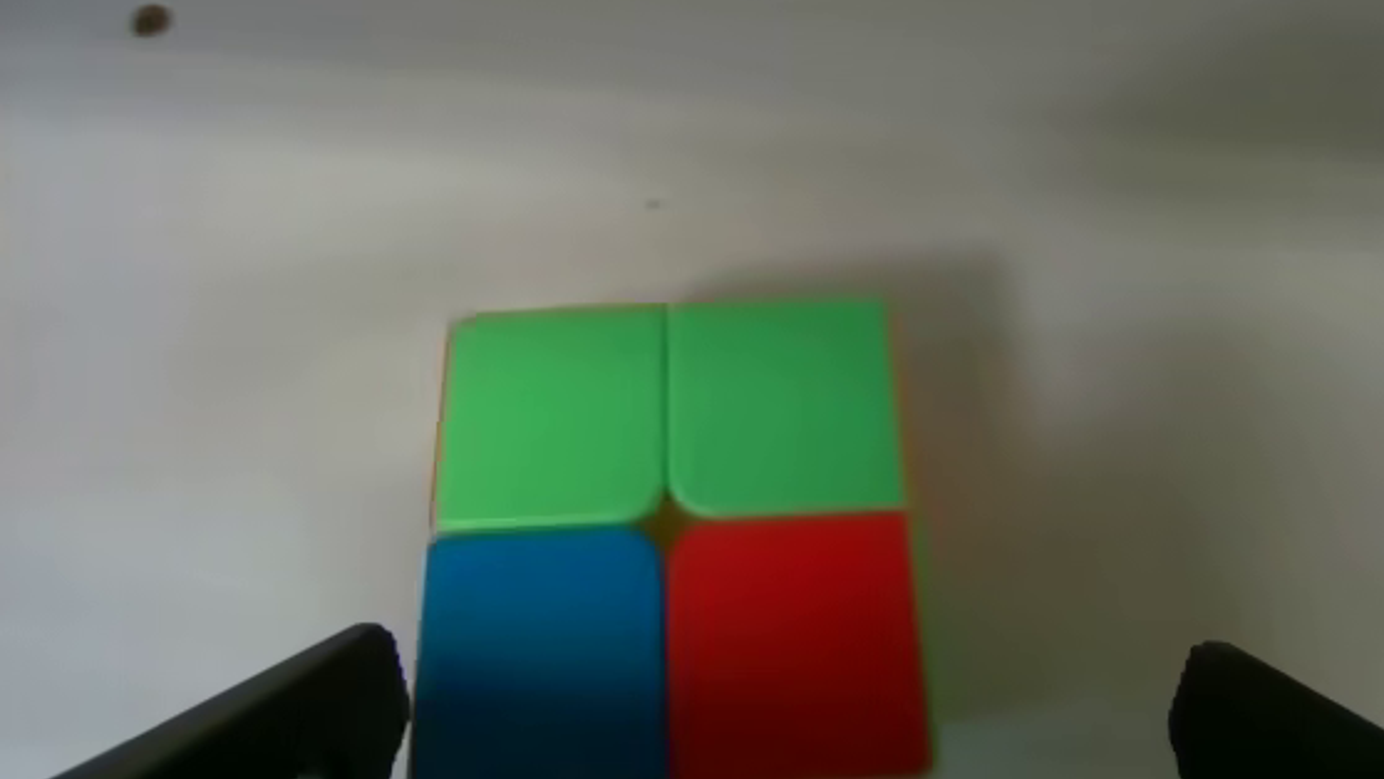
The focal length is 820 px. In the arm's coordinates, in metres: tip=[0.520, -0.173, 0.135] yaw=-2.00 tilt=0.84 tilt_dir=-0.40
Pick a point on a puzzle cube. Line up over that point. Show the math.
Puzzle cube: at (673, 554)
Going straight down, the gripper lands at: (792, 651)
Gap right in the image ~ -0.017 m
Gap up in the image ~ 0.012 m
Image right, in the arm's axes = (cos(yaw), sin(yaw)) = (cos(-2.00), sin(-2.00)) = (-0.416, -0.909)
Image up, in the arm's axes = (-sin(yaw), cos(yaw)) = (0.909, -0.416)
Move = gap right * image right + gap up * image up = -0.017 * (-0.416, -0.909) + 0.012 * (0.909, -0.416) = (0.018, 0.010) m
Goal = tip + move = (0.520, -0.173) + (0.018, 0.010) = (0.538, -0.163) m
Length of the move = sqrt(0.018**2 + 0.010**2) = 0.021 m
Lined up before the move (within 0.02 m)? 0.021 >= 0.02, so no
